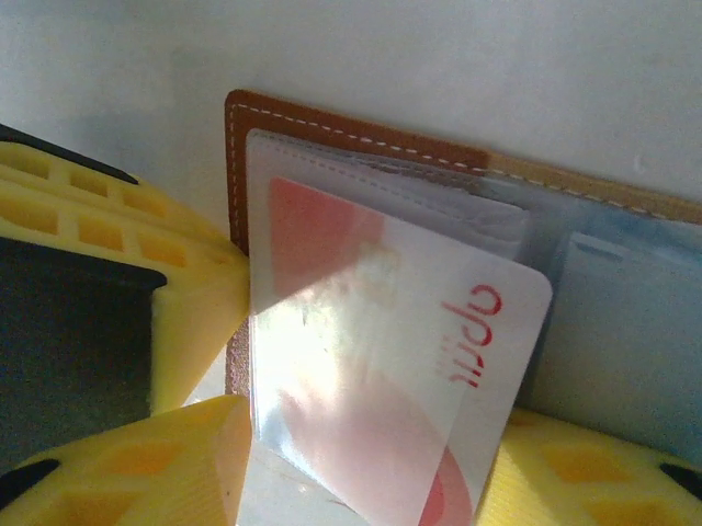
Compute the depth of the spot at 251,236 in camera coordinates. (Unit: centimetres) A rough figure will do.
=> Looking through the camera, the spot at 251,236 is about 10 cm away.
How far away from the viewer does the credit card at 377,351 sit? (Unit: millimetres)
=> The credit card at 377,351 sits 89 mm from the camera.
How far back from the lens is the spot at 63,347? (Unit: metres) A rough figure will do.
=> From the viewpoint of this photo, the spot at 63,347 is 0.07 m away.
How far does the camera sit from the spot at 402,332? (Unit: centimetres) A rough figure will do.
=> From the lens, the spot at 402,332 is about 8 cm away.
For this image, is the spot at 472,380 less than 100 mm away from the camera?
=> Yes
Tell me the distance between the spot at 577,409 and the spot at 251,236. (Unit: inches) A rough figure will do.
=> The spot at 577,409 and the spot at 251,236 sit about 3 in from each other.
